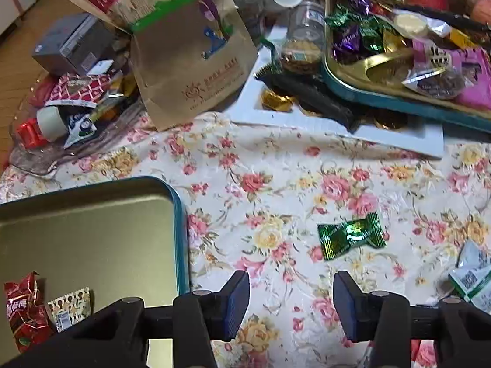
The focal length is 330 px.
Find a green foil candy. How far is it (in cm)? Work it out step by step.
Pixel: (351, 234)
Opposite edges: (320, 243), (382, 228)
Apparent size = √((382 - 320)² + (243 - 228)²) = 64 px
True size ≈ 5.7 cm
Depth = focal length · true size / apparent size = 330 · 5.7 / 64 = 29.4 cm
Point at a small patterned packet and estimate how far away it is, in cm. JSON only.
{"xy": [70, 306], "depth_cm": 23.7}
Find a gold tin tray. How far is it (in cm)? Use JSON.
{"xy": [72, 232], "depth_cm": 28.5}
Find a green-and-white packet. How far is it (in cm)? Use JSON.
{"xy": [475, 278], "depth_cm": 23.4}
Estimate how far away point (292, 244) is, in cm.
28.5
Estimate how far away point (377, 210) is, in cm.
29.7
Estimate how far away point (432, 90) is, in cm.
27.6
